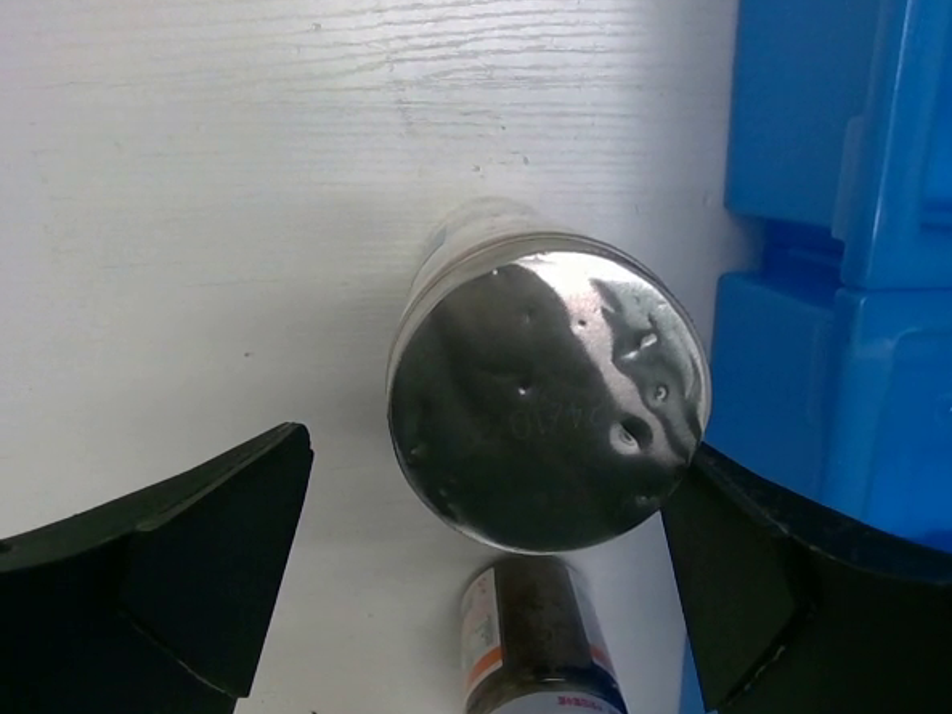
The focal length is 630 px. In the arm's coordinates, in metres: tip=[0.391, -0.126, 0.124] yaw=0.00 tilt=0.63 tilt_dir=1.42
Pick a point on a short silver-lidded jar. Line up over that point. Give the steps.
Short silver-lidded jar: at (551, 376)
Where the gripper would land: (479, 441)
Offset right in the image: about 0.010 m
Offset up in the image: about 0.026 m
Image right, in the arm's axes = (cos(yaw), sin(yaw)) = (cos(0.00), sin(0.00)) = (1.000, 0.000)
Image up, in the arm's axes = (-sin(yaw), cos(yaw)) = (0.000, 1.000)
Move = offset right * image right + offset up * image up = 0.010 * (1.000, 0.000) + 0.026 * (0.000, 1.000) = (0.010, 0.026) m
Target = tip + move = (0.391, -0.126) + (0.010, 0.026) = (0.401, -0.100) m
Distance to move = sqrt(0.010^2 + 0.026^2) = 0.028 m
Lined up before moving (within 0.02 m)? 0.028 >= 0.02, so no
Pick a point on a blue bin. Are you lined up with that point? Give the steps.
Blue bin: at (878, 106)
Where the gripper would land: (479, 441)
Offset right in the image: about 0.086 m
Offset up in the image: about 0.074 m
Image right, in the arm's axes = (cos(yaw), sin(yaw)) = (cos(0.00), sin(0.00)) = (1.000, 0.000)
Image up, in the arm's axes = (-sin(yaw), cos(yaw)) = (0.000, 1.000)
Move = offset right * image right + offset up * image up = 0.086 * (1.000, 0.000) + 0.074 * (0.000, 1.000) = (0.086, 0.074) m
Target = tip + move = (0.391, -0.126) + (0.086, 0.074) = (0.477, -0.052) m
Distance to move = sqrt(0.086^2 + 0.074^2) = 0.113 m
Lined up (within 0.02 m)? 0.113 >= 0.02, so no
